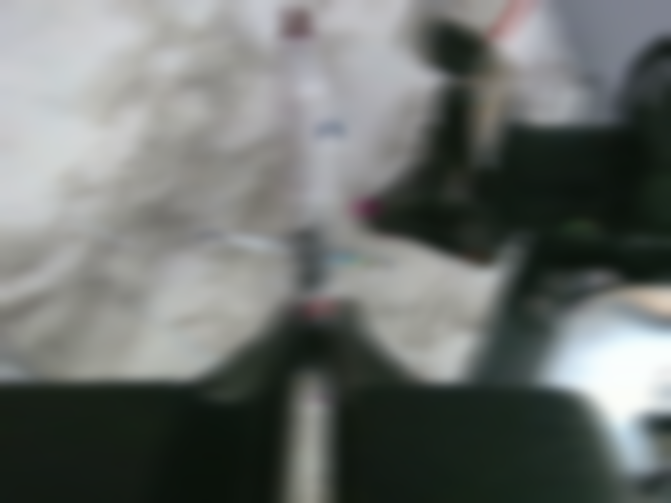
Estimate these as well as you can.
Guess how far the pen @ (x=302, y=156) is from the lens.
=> approximately 0.082 m
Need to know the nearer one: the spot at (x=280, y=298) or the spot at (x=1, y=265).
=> the spot at (x=1, y=265)
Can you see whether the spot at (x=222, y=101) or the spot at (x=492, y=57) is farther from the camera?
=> the spot at (x=222, y=101)
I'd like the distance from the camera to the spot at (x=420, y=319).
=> approximately 0.346 m
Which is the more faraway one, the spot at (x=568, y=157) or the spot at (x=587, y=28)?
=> the spot at (x=587, y=28)
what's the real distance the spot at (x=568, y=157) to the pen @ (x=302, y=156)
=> approximately 0.161 m
